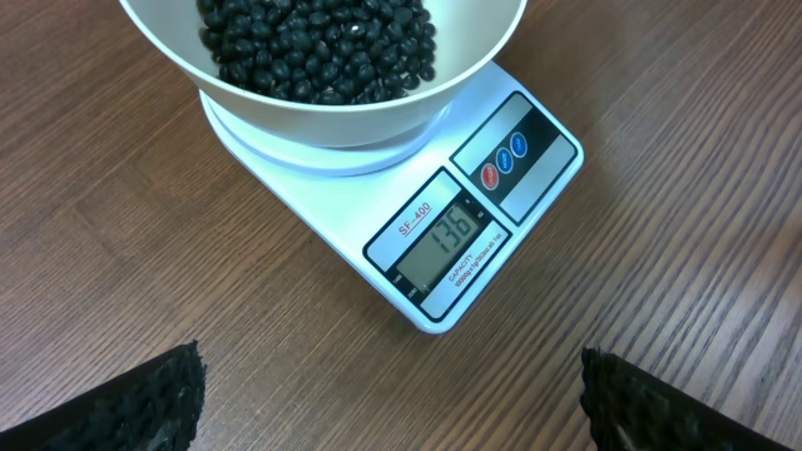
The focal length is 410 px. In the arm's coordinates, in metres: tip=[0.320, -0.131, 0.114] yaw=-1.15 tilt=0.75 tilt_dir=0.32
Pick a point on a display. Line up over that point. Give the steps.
Display: at (444, 242)
Where the gripper would land: (376, 356)
Gap right in the picture ≈ 0.034 m
Gap up in the picture ≈ 0.061 m
Picture right, in the arm's axes = (cos(yaw), sin(yaw)) = (cos(-1.15), sin(-1.15)) = (0.408, -0.913)
Picture up, in the arm's axes = (-sin(yaw), cos(yaw)) = (0.913, 0.408)
Move = gap right * picture right + gap up * picture up = 0.034 * (0.408, -0.913) + 0.061 * (0.913, 0.408) = (0.070, -0.006) m
Target = tip + move = (0.320, -0.131) + (0.070, -0.006) = (0.390, -0.137) m
Distance to move = sqrt(0.070^2 + (-0.006)^2) = 0.070 m
Lined up before moving (within 0.02 m)? 0.070 >= 0.02, so no
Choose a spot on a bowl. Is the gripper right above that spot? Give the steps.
Bowl: at (474, 23)
Where the gripper would land: (376, 356)
Gap right in the picture ≈ 0.042 m
Gap up in the picture ≈ 0.163 m
Picture right, in the arm's axes = (cos(yaw), sin(yaw)) = (cos(-1.15), sin(-1.15)) = (0.408, -0.913)
Picture up, in the arm's axes = (-sin(yaw), cos(yaw)) = (0.913, 0.408)
Move = gap right * picture right + gap up * picture up = 0.042 * (0.408, -0.913) + 0.163 * (0.913, 0.408) = (0.166, 0.028) m
Target = tip + move = (0.320, -0.131) + (0.166, 0.028) = (0.486, -0.103) m
Distance to move = sqrt(0.166^2 + 0.028^2) = 0.168 m
Lined up (within 0.02 m)? 0.168 >= 0.02, so no
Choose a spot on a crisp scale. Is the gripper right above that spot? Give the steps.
Crisp scale: at (427, 202)
Where the gripper would land: (376, 356)
Gap right in the picture ≈ 0.024 m
Gap up in the picture ≈ 0.081 m
Picture right, in the arm's axes = (cos(yaw), sin(yaw)) = (cos(-1.15), sin(-1.15)) = (0.408, -0.913)
Picture up, in the arm's axes = (-sin(yaw), cos(yaw)) = (0.913, 0.408)
Move = gap right * picture right + gap up * picture up = 0.024 * (0.408, -0.913) + 0.081 * (0.913, 0.408) = (0.084, 0.011) m
Target = tip + move = (0.320, -0.131) + (0.084, 0.011) = (0.404, -0.120) m
Distance to move = sqrt(0.084^2 + 0.011^2) = 0.085 m
Lined up (within 0.02 m)? 0.085 >= 0.02, so no
